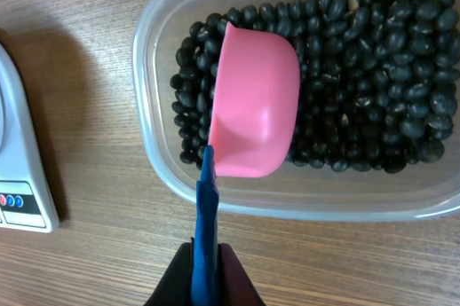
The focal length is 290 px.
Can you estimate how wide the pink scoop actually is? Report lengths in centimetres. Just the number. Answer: 4.1
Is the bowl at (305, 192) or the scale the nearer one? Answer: bowl
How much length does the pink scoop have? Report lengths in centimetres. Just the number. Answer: 7.0
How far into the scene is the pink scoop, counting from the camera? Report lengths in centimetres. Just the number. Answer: 13.2
